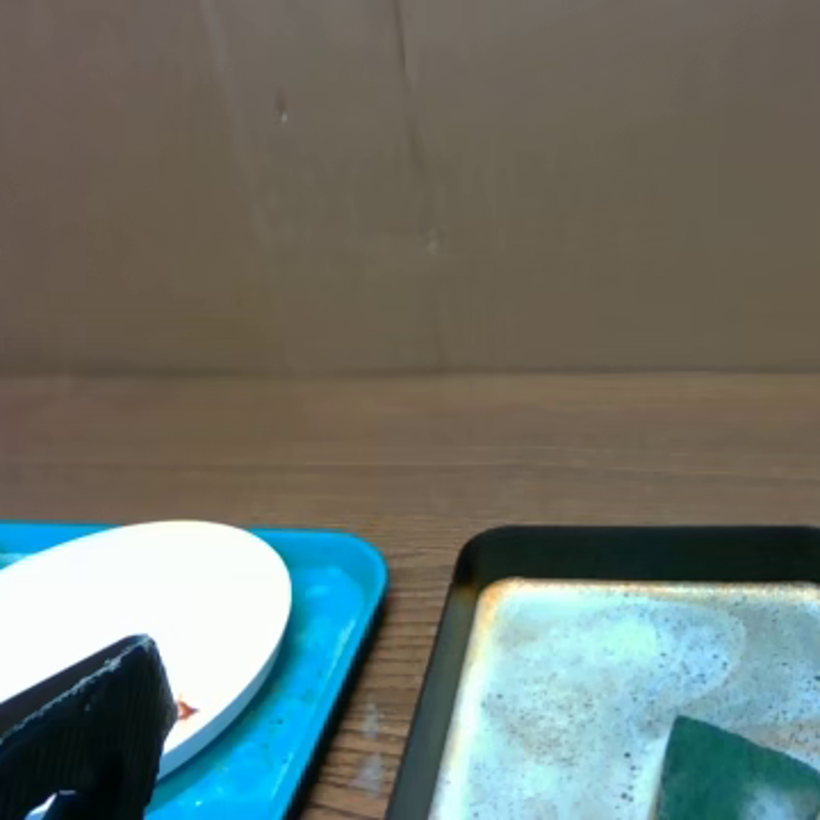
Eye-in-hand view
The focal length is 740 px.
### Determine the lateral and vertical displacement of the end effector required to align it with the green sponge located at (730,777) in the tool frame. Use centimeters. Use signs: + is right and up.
7.0, -14.1

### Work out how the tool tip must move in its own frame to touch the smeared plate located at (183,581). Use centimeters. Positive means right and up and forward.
-18.0, -17.7, 24.6

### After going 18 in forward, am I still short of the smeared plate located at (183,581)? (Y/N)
N

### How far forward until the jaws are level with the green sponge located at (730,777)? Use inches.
3.9

